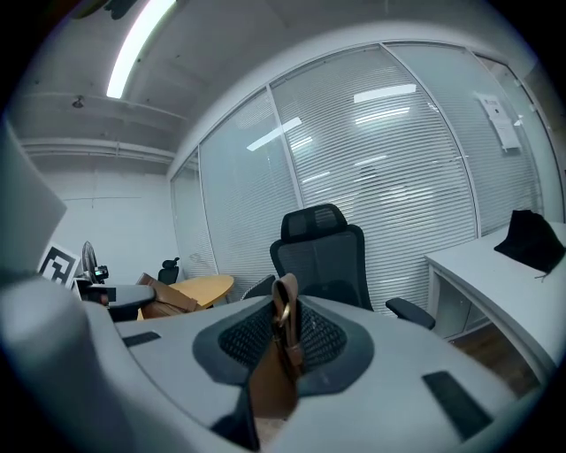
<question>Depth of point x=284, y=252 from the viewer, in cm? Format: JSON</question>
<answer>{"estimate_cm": 75.1}</answer>
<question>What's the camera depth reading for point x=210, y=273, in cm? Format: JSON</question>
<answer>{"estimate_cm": 141.4}</answer>
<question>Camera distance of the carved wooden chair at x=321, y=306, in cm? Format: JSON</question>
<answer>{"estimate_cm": null}</answer>
